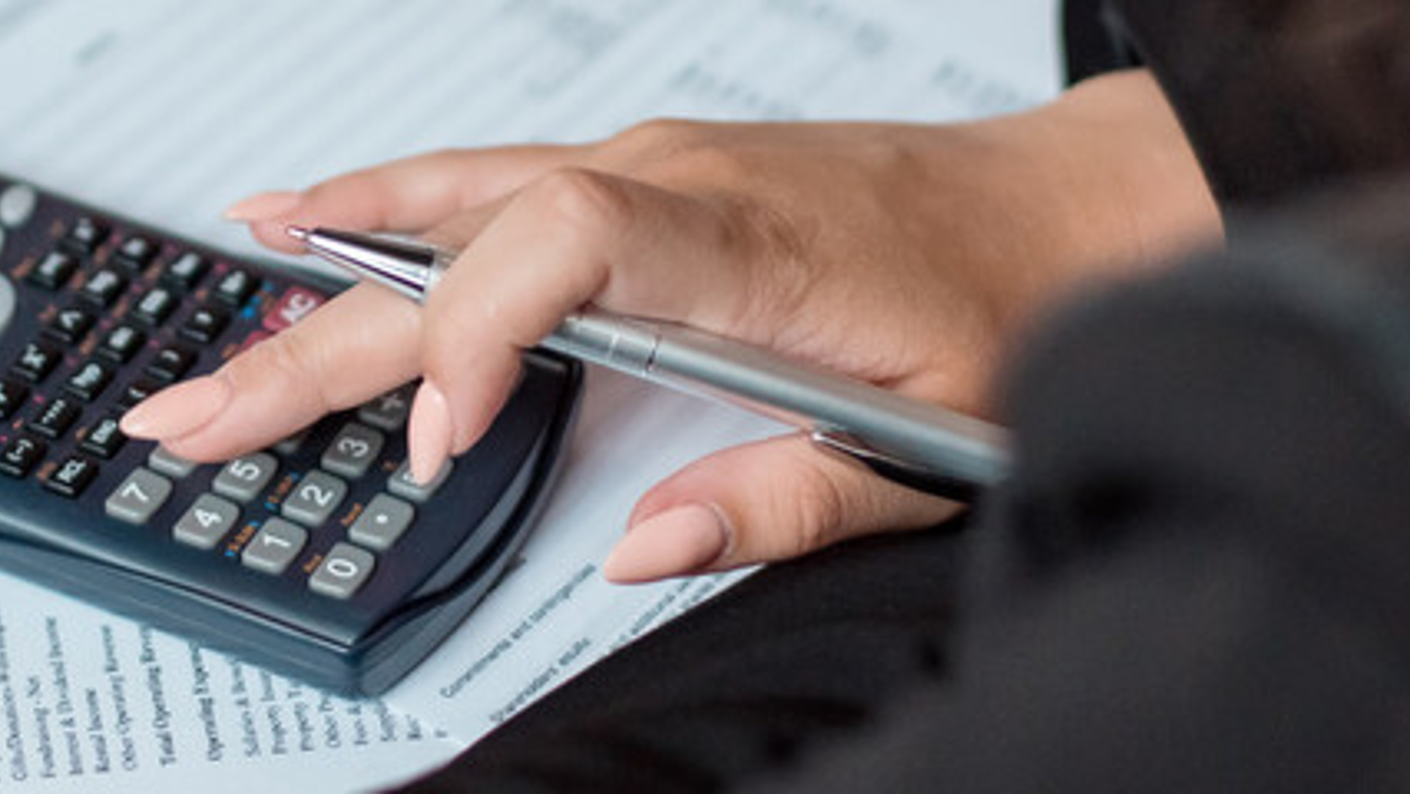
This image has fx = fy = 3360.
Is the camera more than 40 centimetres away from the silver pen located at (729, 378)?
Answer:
yes
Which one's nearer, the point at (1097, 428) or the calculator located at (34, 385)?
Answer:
point at (1097, 428)
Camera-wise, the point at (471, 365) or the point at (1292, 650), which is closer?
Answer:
point at (1292, 650)
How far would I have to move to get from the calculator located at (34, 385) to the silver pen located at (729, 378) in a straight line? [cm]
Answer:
11.0
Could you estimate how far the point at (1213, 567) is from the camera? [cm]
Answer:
30.2
